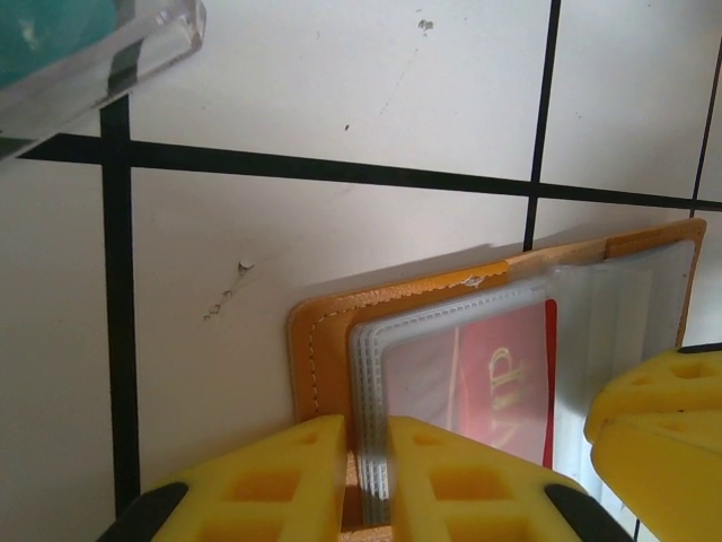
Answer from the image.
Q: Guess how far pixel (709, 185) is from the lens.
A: 17.7 cm
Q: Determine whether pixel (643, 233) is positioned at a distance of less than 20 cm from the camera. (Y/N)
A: Y
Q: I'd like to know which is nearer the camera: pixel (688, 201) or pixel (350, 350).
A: pixel (350, 350)
